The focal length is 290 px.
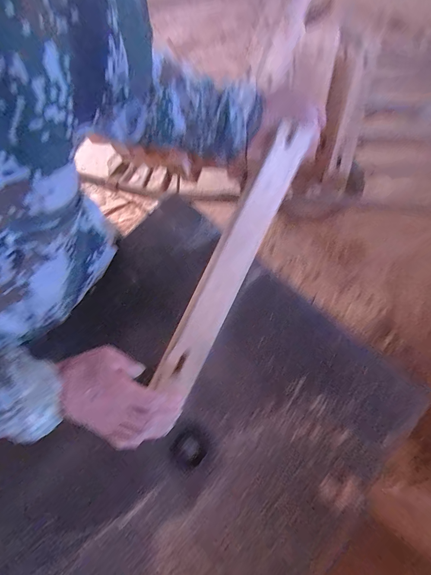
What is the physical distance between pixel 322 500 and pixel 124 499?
0.290 meters

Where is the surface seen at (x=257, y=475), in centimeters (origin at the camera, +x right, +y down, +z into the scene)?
(6.3, 28.2, 42.7)

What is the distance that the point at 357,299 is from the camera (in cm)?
142.0

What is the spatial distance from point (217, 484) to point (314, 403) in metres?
0.190

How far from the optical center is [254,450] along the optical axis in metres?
0.436

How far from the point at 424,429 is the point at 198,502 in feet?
3.665

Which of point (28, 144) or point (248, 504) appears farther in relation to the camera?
point (248, 504)

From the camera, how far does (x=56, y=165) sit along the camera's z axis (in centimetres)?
22.7

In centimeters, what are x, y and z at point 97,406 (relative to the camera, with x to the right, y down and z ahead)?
(-14.1, 14.2, 34.0)

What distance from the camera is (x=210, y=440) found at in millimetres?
440

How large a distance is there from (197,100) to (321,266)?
1.264 metres

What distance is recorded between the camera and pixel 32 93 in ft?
0.624

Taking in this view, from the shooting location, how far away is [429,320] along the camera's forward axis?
1.295m

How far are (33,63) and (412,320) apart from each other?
61.32 inches

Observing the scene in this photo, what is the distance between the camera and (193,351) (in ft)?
1.336

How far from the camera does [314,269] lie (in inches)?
59.35

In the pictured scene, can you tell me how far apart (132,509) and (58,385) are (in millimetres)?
239

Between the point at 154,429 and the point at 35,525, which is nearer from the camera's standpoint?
the point at 154,429

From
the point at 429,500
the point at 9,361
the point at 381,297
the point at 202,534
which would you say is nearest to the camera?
the point at 9,361

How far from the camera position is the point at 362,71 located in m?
0.871

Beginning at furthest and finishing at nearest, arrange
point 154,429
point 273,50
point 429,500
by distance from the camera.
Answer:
point 429,500, point 273,50, point 154,429

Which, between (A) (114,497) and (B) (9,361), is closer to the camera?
(B) (9,361)

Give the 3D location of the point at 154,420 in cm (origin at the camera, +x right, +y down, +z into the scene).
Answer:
(-7.4, 16.3, 34.8)
